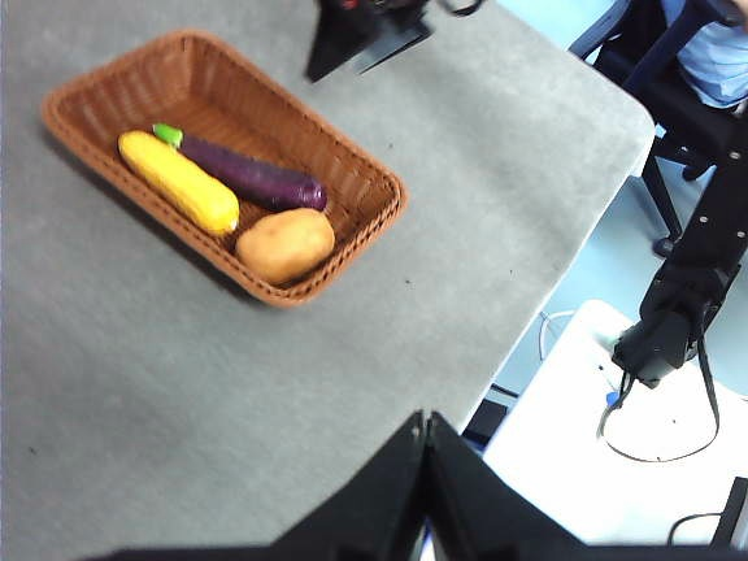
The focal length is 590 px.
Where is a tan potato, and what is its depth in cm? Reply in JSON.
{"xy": [283, 244], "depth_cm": 53.3}
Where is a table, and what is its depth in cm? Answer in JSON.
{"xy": [156, 417], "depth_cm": 47.2}
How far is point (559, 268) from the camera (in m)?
0.68
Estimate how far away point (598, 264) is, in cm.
182.0
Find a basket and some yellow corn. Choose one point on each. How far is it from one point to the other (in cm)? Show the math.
Basket: pixel (292, 133), depth ≈ 60.5 cm
Yellow corn: pixel (178, 181), depth ≈ 53.4 cm
Gap in the image plane ≈ 10.9 cm
Depth gap = 60.5 - 53.4 = 7.1 cm
Distance = √(gap in the image plane² + depth gap²) = √(10.9² + 7.1²) = 13.0 cm
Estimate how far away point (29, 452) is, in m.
0.43
